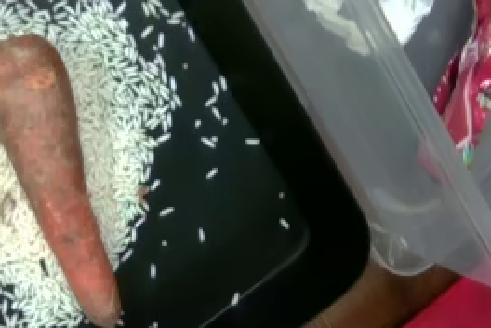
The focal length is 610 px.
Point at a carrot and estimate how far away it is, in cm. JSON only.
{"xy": [23, 71], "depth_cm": 22.6}
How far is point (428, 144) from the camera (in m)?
0.206
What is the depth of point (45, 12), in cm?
26.0
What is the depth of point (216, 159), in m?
0.286
